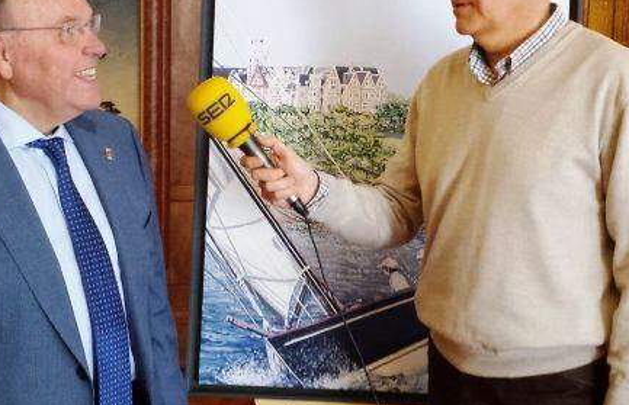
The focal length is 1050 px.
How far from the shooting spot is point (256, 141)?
2.06 metres

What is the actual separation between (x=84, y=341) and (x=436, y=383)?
704 millimetres

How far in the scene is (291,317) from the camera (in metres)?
2.41

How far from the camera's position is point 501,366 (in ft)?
6.18

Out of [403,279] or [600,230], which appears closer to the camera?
[600,230]

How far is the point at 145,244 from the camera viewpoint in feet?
6.36

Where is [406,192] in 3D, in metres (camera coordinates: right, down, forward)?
(0.19, -0.02, 2.21)

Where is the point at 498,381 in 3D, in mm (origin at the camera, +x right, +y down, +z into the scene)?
(328, 318, 1897)

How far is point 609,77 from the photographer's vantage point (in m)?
1.80

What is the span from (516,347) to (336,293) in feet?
2.04

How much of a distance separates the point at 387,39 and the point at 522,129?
0.62 meters

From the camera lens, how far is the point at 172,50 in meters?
4.64

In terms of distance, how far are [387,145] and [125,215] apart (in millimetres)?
730

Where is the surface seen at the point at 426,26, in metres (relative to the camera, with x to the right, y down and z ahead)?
(0.25, -0.40, 2.38)

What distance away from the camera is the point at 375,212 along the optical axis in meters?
2.17

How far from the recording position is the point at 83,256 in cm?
176

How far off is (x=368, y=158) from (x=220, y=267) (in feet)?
1.37

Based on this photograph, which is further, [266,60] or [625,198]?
[266,60]

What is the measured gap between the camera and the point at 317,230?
2.41 meters

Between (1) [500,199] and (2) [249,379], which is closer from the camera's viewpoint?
(1) [500,199]

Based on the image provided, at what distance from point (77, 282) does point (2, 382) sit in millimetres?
208
